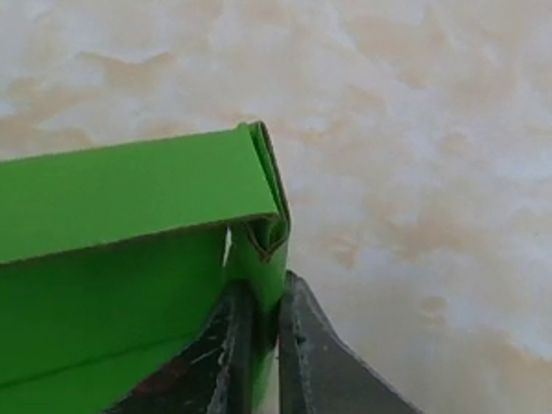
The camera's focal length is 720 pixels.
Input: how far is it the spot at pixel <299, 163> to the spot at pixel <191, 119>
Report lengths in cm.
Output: approx 3.4 cm
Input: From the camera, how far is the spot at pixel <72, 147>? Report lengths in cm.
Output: 20.6 cm or so.
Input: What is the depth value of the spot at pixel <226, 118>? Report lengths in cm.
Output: Looks like 21.3 cm.
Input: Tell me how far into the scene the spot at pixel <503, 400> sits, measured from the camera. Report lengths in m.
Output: Maybe 0.186 m.
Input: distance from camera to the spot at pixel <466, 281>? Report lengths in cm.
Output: It's roughly 19.8 cm from the lens.
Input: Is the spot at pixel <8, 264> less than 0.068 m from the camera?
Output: no
